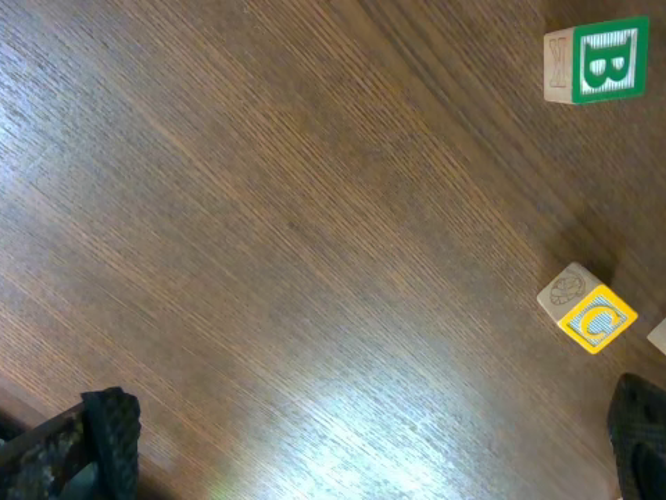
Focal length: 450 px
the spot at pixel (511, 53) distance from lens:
20.3 cm
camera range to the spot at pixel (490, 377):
26.6 cm
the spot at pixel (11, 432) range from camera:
29.8 cm
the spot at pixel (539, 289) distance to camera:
24.4 cm
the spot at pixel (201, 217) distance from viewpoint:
24.1 cm
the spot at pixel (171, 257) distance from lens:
25.0 cm
